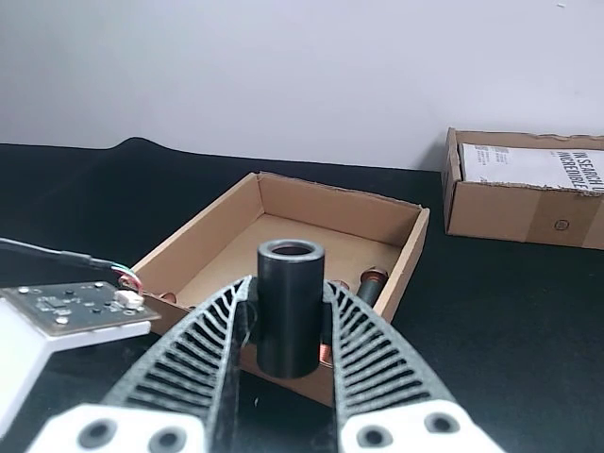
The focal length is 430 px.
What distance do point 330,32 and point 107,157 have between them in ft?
0.97

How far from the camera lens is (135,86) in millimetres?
470

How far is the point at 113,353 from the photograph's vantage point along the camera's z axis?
0.27 m

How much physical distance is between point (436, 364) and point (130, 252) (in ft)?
0.82

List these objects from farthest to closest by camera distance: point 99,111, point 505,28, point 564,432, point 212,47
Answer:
point 99,111 → point 212,47 → point 505,28 → point 564,432

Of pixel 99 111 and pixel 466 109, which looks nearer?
pixel 466 109

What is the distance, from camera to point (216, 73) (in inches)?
17.39

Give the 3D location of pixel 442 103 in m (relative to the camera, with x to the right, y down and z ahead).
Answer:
(0.138, -0.112, 0.412)

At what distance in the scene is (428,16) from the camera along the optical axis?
373 mm

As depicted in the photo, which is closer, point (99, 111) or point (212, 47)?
point (212, 47)

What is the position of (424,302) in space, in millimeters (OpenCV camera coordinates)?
(87, 57, 296)

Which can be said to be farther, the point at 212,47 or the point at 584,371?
the point at 212,47

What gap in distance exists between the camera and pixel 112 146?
52.3 cm

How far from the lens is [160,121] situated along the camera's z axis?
19.21 inches

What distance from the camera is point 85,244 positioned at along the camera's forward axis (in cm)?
36.5

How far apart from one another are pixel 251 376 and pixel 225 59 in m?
0.31

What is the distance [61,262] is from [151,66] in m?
0.23

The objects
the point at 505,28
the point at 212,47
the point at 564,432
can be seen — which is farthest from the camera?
the point at 212,47

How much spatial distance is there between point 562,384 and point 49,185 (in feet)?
1.58

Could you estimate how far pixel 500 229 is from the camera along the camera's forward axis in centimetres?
33.6

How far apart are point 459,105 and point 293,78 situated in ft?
0.53

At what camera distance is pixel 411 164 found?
454 millimetres

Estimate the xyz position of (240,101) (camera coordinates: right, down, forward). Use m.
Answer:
(-0.061, -0.126, 0.454)
